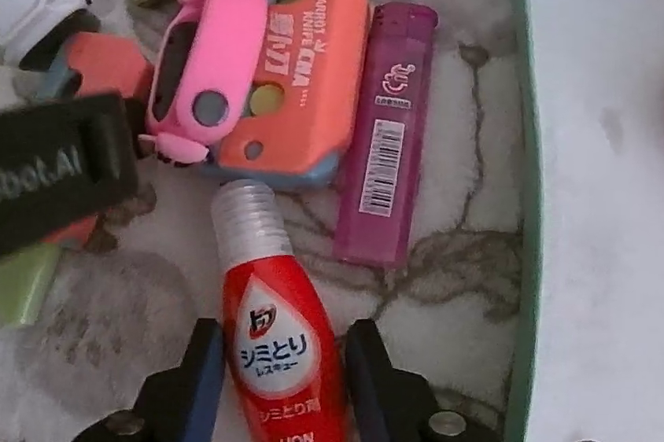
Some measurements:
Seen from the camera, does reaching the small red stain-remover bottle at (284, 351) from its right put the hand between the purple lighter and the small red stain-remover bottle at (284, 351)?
yes
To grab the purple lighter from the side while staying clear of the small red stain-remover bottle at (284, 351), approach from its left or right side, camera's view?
right
